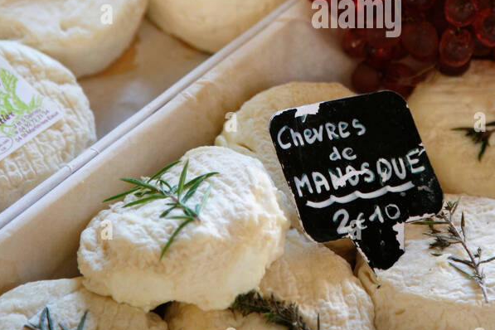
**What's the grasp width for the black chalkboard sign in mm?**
47 millimetres.

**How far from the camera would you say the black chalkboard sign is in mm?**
485 millimetres.

